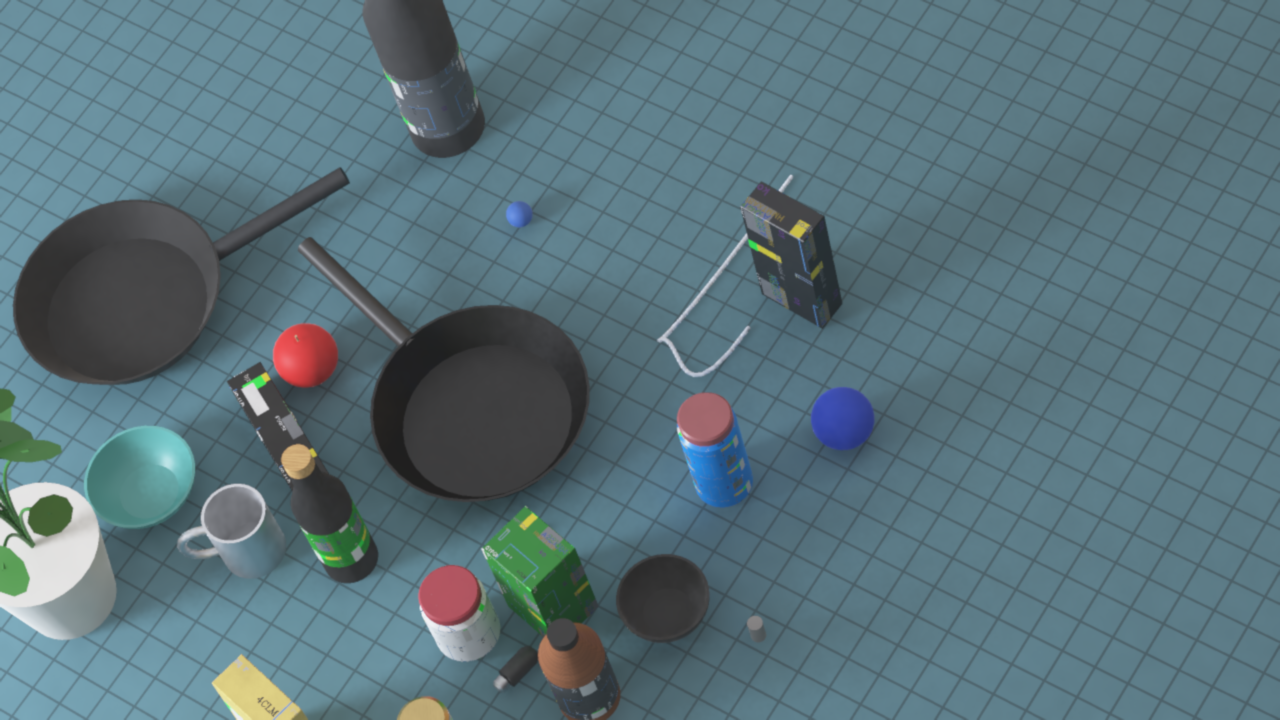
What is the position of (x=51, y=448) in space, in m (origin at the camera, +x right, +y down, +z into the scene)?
(-0.580, 0.087, 3.095)

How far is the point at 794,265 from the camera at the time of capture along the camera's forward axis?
3.29 m

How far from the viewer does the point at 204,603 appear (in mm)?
3342

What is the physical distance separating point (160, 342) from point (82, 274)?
0.14m

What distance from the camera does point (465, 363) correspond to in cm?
343.2

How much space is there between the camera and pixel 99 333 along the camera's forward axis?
3.53 meters

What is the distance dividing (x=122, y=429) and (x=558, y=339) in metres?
0.50

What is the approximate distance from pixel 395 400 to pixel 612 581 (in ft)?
1.07

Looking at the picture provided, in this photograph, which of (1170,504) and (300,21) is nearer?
(1170,504)

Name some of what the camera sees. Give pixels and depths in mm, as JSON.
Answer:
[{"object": "bottle", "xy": [578, 671], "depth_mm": 3101}, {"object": "plug", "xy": [516, 668], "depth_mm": 3221}]

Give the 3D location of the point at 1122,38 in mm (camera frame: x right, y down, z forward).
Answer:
(539, -359, 3508)

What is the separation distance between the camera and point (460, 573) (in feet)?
10.48

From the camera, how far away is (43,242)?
3552mm

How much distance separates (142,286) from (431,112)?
38.6 centimetres

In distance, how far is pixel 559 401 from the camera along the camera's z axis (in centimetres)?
338.9

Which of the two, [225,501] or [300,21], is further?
[300,21]

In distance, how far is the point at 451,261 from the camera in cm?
350.5

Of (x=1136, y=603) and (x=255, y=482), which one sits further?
(x=255, y=482)
